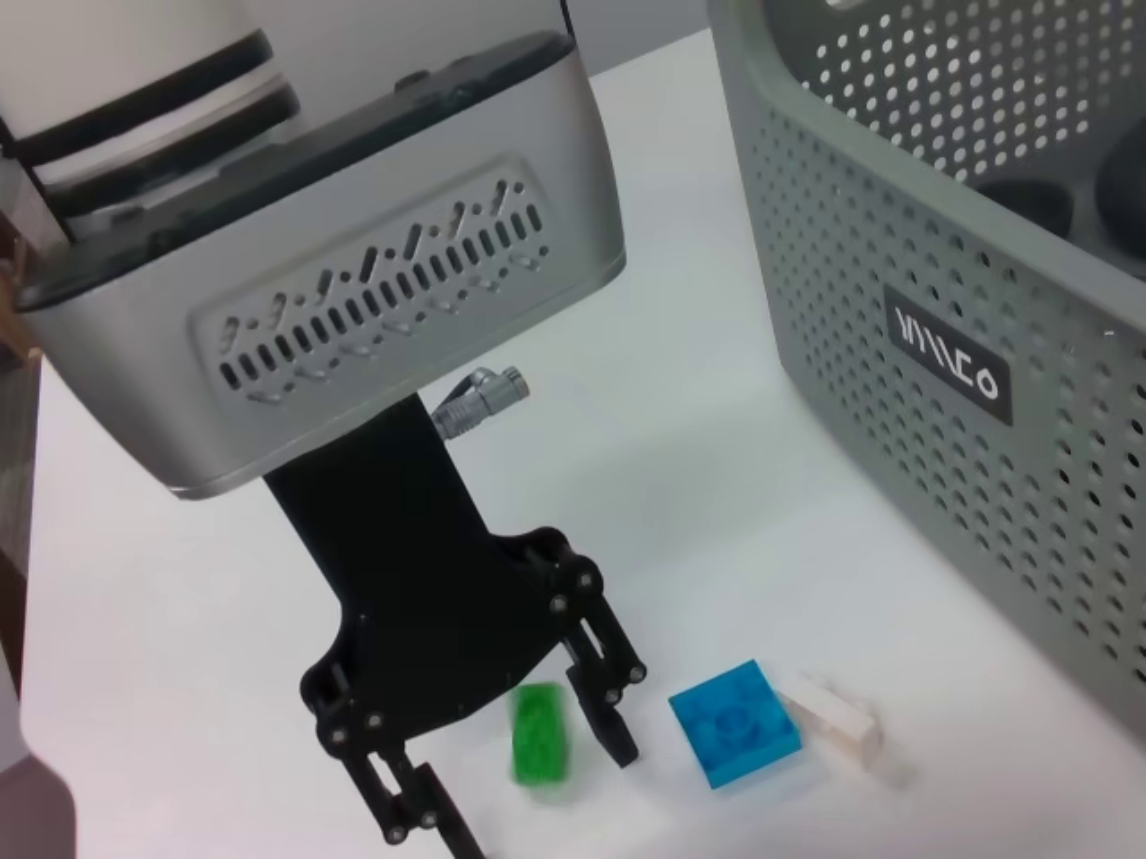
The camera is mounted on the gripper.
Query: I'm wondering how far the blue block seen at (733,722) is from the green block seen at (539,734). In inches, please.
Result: 2.5 in
